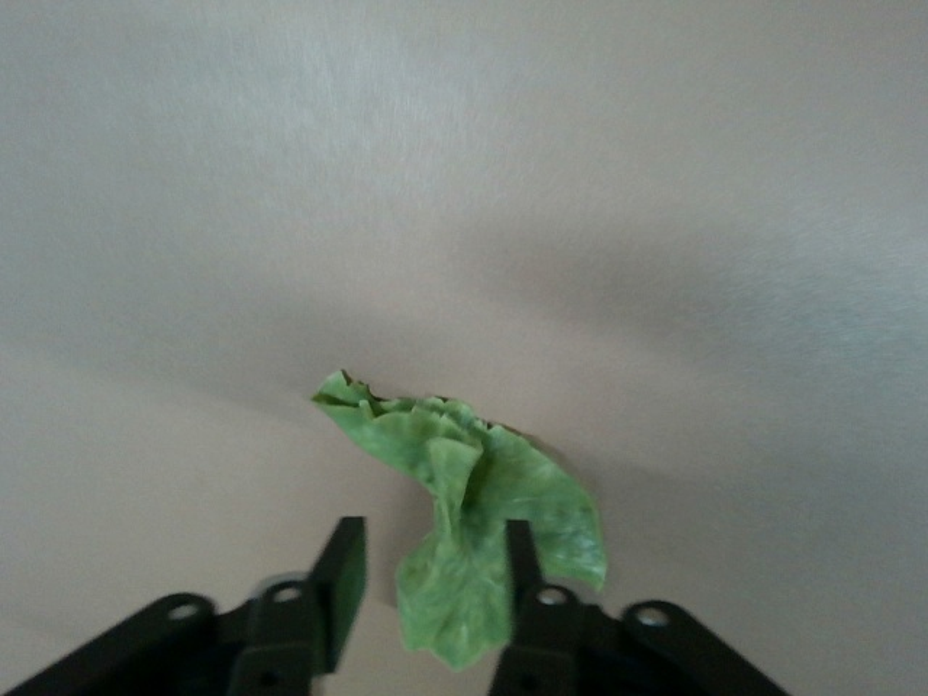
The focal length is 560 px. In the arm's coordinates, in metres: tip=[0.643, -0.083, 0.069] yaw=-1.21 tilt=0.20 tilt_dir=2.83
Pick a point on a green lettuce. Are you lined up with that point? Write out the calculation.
Green lettuce: pixel (485, 474)
Where the gripper would land: (459, 478)
Gap right in the picture ≈ 0.009 m
Gap up in the picture ≈ -0.004 m
Picture right, in the arm's axes = (cos(yaw), sin(yaw)) = (cos(-1.21), sin(-1.21)) = (0.353, -0.936)
Picture up, in the arm's axes = (-sin(yaw), cos(yaw)) = (0.936, 0.353)
Move = gap right · picture right + gap up · picture up = 0.009 · (0.353, -0.936) + (-0.004) · (0.936, 0.353) = (-0.001, -0.010) m
Target = tip + move = (0.643, -0.083) + (-0.001, -0.010) = (0.642, -0.093) m
Distance to move = √((-0.001)² + (-0.010)²) = 0.010 m
Lined up (within 0.02 m)? 0.010 < 0.02, so yes
